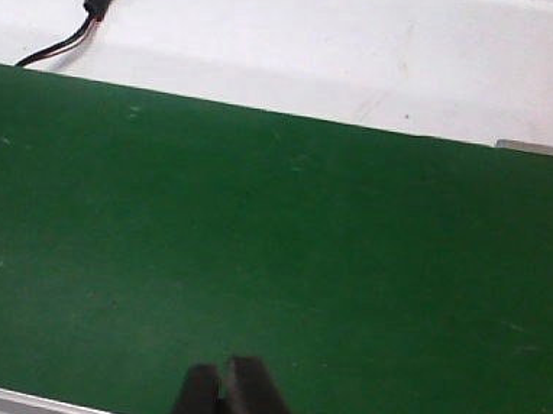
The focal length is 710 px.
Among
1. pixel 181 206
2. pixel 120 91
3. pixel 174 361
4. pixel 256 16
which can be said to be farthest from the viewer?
pixel 256 16

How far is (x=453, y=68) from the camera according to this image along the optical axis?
0.427 meters

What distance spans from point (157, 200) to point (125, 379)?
0.257 feet

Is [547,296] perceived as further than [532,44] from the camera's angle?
No

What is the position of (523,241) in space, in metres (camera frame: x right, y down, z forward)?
(0.101, 0.014, 0.305)

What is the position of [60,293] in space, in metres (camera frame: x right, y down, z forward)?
(-0.089, 0.035, 0.287)

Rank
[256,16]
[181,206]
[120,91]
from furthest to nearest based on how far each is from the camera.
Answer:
1. [256,16]
2. [120,91]
3. [181,206]

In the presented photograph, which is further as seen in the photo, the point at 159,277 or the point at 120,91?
the point at 120,91

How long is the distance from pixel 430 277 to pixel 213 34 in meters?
0.217

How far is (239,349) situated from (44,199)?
4.27 inches

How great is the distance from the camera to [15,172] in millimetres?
310

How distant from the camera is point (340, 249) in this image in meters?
0.300

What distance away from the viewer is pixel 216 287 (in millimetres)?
291

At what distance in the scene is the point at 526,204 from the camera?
0.311 m

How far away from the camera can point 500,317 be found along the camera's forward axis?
0.290m

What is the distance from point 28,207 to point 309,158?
0.125 m

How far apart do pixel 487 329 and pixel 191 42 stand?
24.6 cm

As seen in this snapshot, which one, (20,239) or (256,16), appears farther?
(256,16)

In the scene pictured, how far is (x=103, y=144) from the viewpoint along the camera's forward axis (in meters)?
0.317

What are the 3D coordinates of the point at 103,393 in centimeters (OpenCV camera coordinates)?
(-6.7, 7.2, 27.0)

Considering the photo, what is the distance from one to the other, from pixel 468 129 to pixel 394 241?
134 millimetres

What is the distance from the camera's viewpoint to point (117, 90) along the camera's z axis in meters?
0.329

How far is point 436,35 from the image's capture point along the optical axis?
0.437 meters
